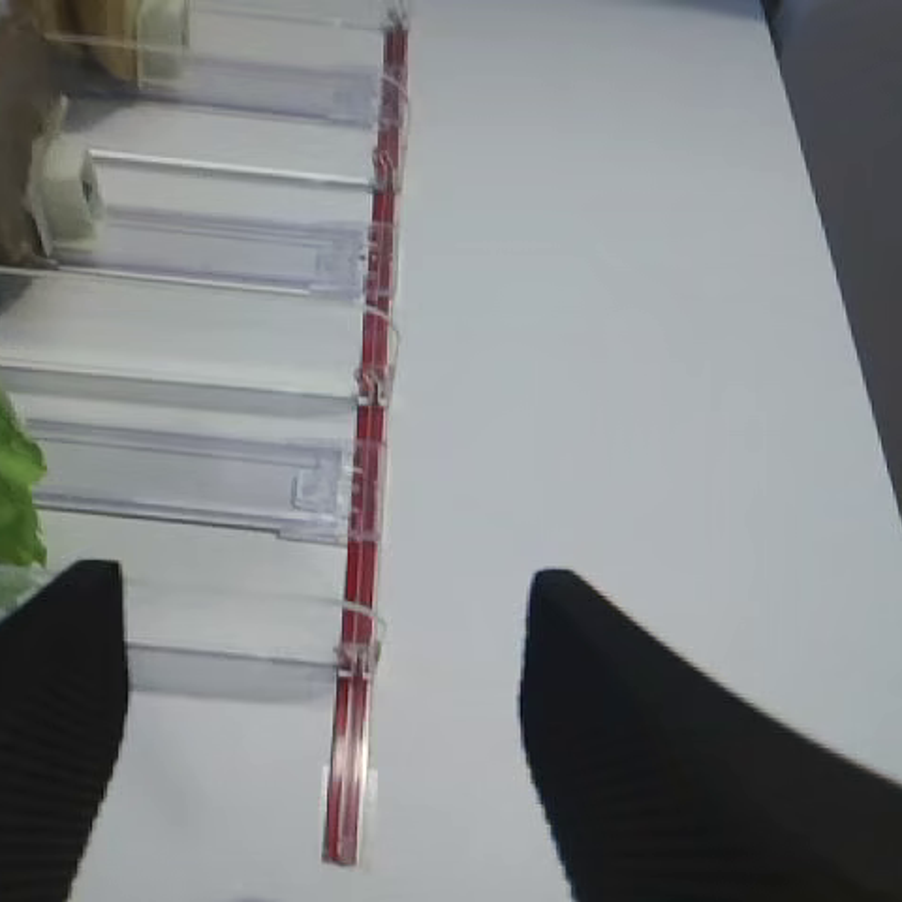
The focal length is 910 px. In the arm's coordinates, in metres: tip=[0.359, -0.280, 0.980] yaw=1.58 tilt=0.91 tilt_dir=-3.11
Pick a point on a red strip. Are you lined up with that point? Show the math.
Red strip: at (352, 715)
Going straight down, the gripper lands at: (344, 812)
Gap right in the picture ≈ 0.003 m
Gap up in the picture ≈ 0.029 m
Picture right, in the arm's axes = (cos(yaw), sin(yaw)) = (cos(1.58), sin(1.58)) = (-0.009, 1.000)
Picture up, in the arm's axes = (-sin(yaw), cos(yaw)) = (-1.000, -0.009)
Move = gap right × picture right + gap up × picture up = 0.003 × (-0.009, 1.000) + 0.029 × (-1.000, -0.009) = (-0.029, 0.003) m
Target = tip + move = (0.359, -0.280) + (-0.029, 0.003) = (0.330, -0.277) m
Length of the move = √((-0.029)² + 0.003²) = 0.029 m
Lined up (within 0.02 m)? 0.029 ≥ 0.02, so no
